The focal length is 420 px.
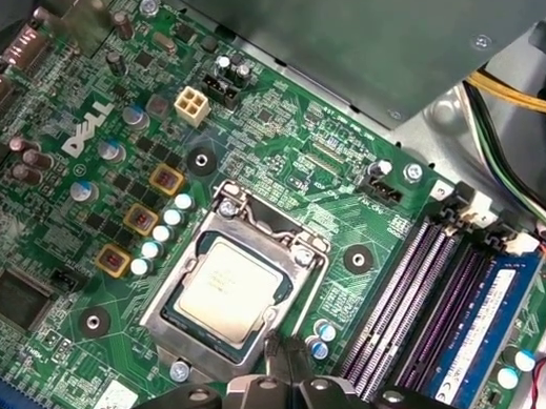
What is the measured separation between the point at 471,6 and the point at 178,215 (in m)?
0.115

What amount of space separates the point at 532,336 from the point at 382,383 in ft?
0.217

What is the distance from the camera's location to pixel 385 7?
121 millimetres

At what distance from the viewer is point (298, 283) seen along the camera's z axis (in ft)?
0.531

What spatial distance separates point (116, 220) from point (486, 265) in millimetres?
146

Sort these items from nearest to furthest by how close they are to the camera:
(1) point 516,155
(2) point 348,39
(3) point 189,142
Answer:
(2) point 348,39 → (3) point 189,142 → (1) point 516,155

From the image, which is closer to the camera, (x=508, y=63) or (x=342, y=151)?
(x=342, y=151)

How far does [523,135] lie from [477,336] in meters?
0.101

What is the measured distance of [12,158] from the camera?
162 mm

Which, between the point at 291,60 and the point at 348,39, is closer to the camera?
the point at 348,39

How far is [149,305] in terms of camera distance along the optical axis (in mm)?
156

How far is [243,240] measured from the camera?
0.161 meters

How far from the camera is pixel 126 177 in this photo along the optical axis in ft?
0.542

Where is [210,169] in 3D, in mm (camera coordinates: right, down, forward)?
(-25, -14, 168)

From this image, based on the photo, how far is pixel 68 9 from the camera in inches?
5.58

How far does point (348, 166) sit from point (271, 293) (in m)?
0.061

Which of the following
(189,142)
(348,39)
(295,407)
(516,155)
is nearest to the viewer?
(295,407)

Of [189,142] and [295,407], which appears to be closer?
[295,407]

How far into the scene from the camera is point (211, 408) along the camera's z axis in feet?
0.319

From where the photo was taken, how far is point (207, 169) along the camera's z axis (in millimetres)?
168

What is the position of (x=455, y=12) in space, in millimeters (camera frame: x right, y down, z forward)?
(48, -51, 109)

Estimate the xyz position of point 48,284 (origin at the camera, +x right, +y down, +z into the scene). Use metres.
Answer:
(-0.086, 0.031, 0.157)

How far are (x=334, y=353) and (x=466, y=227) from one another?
7.1cm
